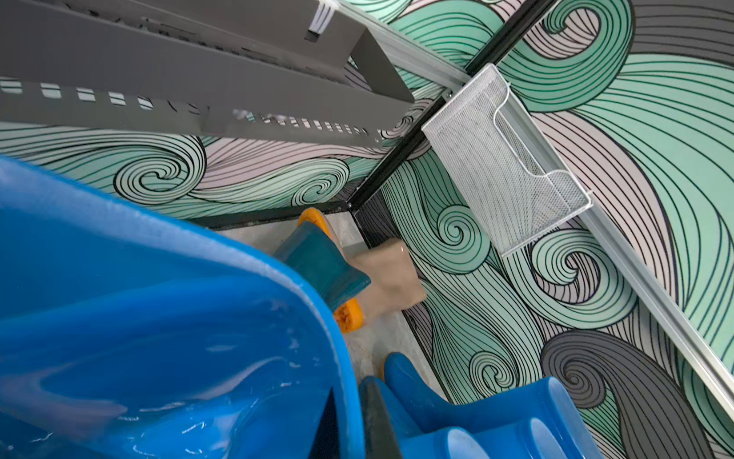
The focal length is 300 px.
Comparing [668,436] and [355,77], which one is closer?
[355,77]

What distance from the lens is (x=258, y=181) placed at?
560 mm

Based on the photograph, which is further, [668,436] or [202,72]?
[668,436]

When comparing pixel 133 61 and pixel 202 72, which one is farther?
pixel 202 72

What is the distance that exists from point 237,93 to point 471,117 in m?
0.439

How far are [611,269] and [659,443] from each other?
273 millimetres

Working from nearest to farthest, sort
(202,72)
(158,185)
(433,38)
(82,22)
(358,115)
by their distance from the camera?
(82,22) < (202,72) < (358,115) < (158,185) < (433,38)

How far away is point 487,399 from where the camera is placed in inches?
18.75

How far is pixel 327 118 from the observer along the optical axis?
251 mm

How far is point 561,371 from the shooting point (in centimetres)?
59.3

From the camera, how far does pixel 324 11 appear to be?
298 millimetres

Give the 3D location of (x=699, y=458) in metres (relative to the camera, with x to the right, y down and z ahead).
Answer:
(0.508, 0.326, 0.487)

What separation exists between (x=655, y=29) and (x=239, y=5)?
55.8 centimetres

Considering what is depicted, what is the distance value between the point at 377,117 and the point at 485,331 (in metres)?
0.559

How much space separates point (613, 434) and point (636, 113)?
0.511 meters

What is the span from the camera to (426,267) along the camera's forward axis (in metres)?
0.747

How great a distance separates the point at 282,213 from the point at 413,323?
429 mm

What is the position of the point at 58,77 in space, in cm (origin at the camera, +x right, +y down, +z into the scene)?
(-14.0, -6.4, 12.7)

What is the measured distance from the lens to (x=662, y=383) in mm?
498

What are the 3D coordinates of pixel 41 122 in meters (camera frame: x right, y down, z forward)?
(-0.165, -0.051, 0.143)

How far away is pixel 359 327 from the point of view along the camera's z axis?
571 millimetres

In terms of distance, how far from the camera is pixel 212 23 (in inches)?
9.84

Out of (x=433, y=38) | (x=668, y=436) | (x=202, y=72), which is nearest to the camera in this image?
(x=202, y=72)
